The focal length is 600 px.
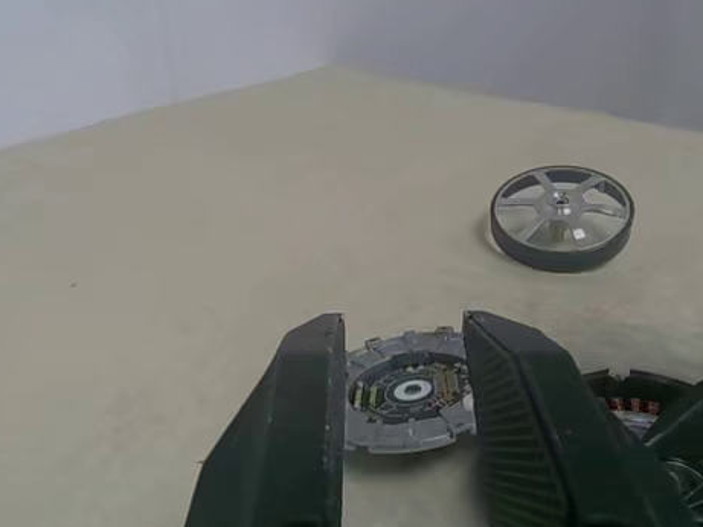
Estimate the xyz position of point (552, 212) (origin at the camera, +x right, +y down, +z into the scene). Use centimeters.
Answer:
(11.5, -2.9, 34.8)

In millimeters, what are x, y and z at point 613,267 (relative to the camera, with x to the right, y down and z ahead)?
(144, 2, 333)

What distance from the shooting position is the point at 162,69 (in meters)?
0.709

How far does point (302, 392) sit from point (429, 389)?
166 mm

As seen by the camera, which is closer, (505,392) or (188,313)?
(505,392)

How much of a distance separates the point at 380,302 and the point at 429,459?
0.367ft

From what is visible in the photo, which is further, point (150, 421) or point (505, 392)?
point (150, 421)

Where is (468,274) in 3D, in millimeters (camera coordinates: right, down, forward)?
(65, 7, 335)

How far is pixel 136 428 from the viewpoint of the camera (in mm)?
240

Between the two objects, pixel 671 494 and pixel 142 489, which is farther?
pixel 142 489

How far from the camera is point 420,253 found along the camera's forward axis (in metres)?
0.358

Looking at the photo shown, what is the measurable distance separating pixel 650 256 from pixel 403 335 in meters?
0.167

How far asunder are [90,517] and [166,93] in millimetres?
611

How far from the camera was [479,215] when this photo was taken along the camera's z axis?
1.303ft

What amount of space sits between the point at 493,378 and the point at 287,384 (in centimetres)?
2.9

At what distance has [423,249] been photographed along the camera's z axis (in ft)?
1.192

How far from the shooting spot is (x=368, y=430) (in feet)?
0.696

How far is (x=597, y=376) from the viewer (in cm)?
22.7

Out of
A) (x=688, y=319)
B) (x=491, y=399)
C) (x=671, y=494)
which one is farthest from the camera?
(x=688, y=319)

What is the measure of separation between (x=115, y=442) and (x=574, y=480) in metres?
0.214

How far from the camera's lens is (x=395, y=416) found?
21.7 cm

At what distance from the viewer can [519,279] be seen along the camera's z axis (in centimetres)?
32.8

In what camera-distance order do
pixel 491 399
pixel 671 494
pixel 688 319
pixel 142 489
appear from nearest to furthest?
1. pixel 671 494
2. pixel 491 399
3. pixel 142 489
4. pixel 688 319
